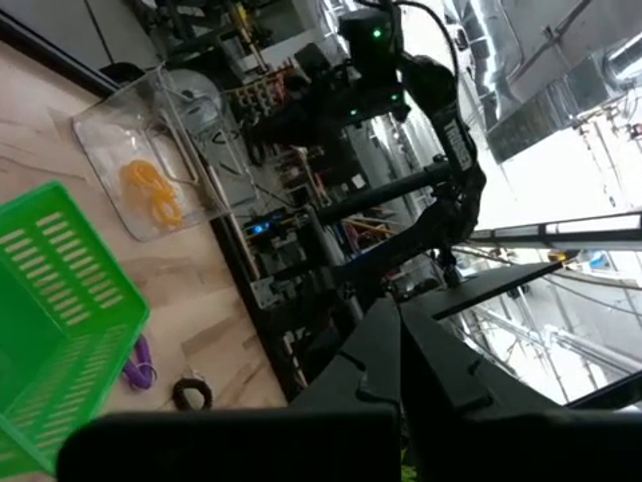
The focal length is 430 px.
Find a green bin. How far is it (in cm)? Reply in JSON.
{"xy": [39, 307], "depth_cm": 31.2}
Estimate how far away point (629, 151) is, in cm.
277.3
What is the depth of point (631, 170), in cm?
279.6
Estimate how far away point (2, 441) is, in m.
0.20
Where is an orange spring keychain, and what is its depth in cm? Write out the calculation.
Pixel: (139, 173)
Opposite edges: (131, 162), (180, 224)
Apparent size = √((180 − 131)² + (224 − 162)²) = 79 px
True size ≈ 9.4 cm
Depth = focal length × true size / apparent size = 430 × 9.4 / 79 = 51.2 cm
